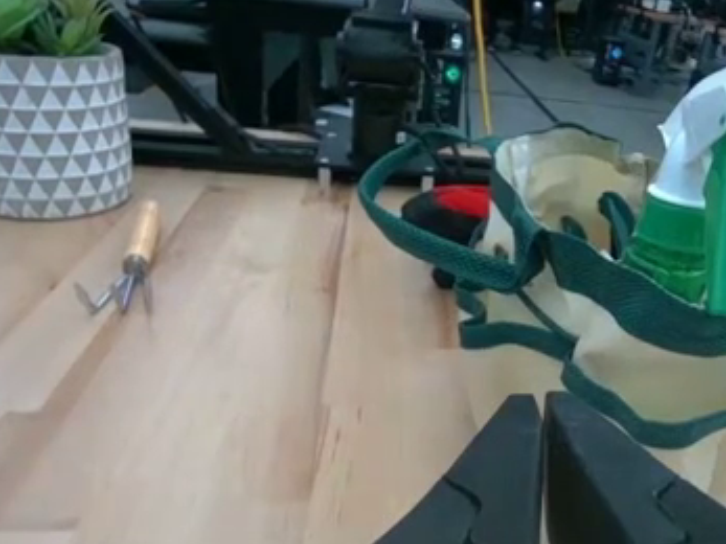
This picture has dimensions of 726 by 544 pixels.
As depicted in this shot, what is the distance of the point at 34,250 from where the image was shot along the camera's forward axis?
0.545 meters

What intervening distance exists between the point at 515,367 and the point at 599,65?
623.1 cm

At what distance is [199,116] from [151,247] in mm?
244

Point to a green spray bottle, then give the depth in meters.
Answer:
(714, 174), 0.197 meters

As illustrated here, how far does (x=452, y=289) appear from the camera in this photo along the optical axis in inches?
20.36

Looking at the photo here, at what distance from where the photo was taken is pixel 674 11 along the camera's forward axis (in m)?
5.384

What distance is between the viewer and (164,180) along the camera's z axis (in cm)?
70.8

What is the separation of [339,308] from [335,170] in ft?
0.910

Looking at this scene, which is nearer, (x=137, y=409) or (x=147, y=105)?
(x=137, y=409)

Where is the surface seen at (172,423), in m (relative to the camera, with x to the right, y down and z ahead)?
(-0.095, 0.078, 0.363)

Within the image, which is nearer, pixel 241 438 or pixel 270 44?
pixel 241 438

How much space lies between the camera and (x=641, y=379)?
0.223 meters

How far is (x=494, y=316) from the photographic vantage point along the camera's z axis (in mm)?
274

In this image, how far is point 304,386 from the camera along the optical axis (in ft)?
1.300

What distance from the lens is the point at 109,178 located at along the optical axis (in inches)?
24.18

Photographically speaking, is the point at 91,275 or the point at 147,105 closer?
the point at 91,275

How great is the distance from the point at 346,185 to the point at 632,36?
19.086 ft

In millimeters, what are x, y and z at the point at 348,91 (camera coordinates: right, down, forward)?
(-11, -180, 699)
